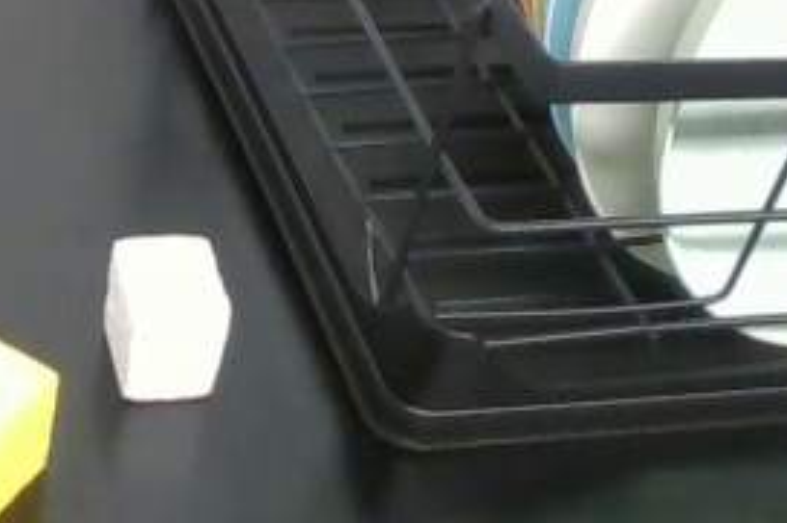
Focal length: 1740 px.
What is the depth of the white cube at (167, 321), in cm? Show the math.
True size ≈ 4.8 cm
Endpoints: (167, 238), (167, 400)
Size in the image = 400 − 238 = 162 px
Depth = focal length × true size / size in the image = 1740 × 4.8 / 162 = 51.6 cm
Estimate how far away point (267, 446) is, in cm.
51.5
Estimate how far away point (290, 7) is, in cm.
68.6
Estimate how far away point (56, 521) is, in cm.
47.9
